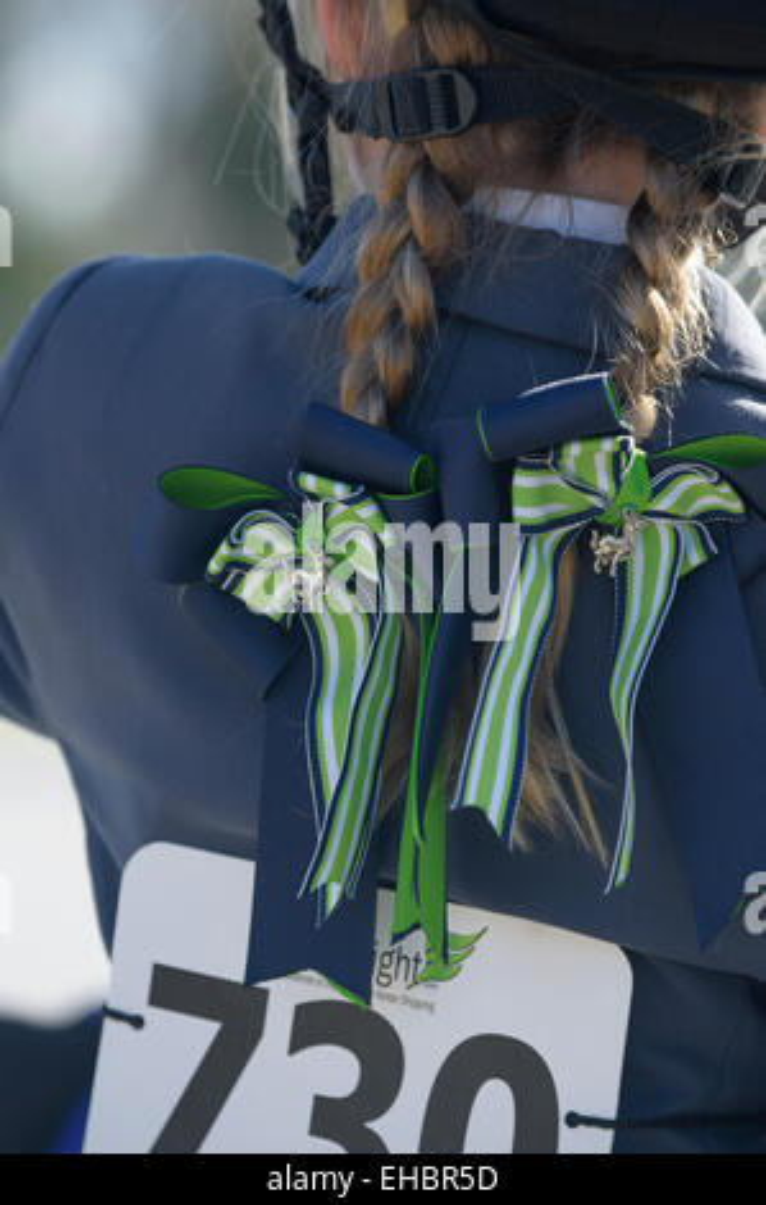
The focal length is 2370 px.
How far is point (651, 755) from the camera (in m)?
0.894
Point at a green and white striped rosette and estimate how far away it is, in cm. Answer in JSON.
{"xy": [639, 596], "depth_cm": 87.6}
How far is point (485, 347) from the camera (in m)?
0.912
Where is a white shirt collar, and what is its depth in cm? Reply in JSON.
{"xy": [554, 214], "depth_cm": 91.2}
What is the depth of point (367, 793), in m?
0.899
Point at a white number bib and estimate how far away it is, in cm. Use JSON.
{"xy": [347, 1049], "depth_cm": 96.2}
